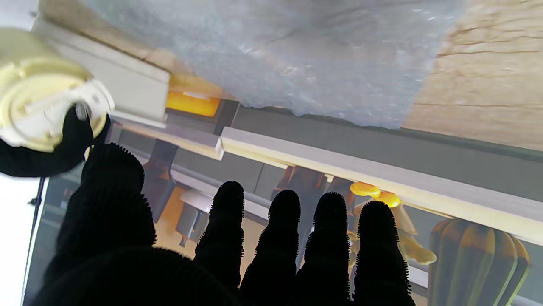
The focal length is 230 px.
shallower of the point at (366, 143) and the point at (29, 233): point at (366, 143)
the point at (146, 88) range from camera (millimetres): 513
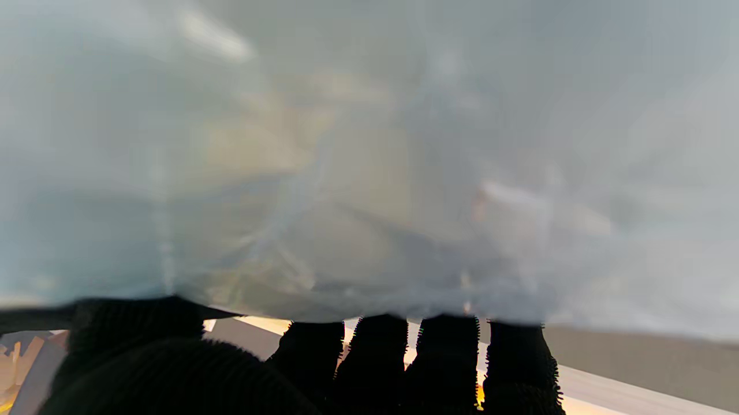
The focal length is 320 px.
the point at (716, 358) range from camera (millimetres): 322
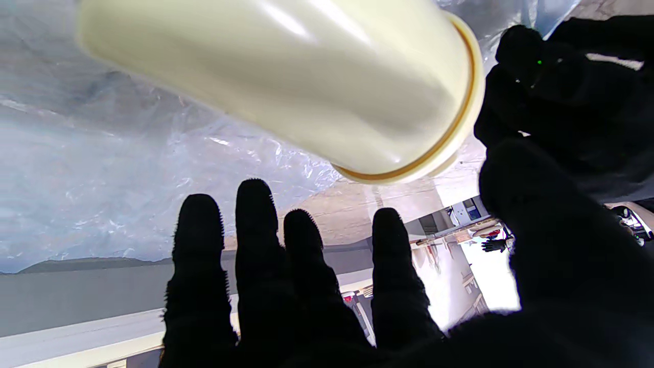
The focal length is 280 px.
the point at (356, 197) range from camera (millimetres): 443
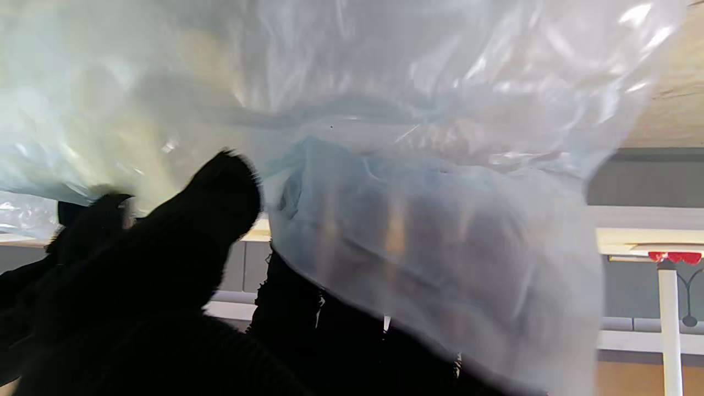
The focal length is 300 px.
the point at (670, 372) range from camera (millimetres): 378
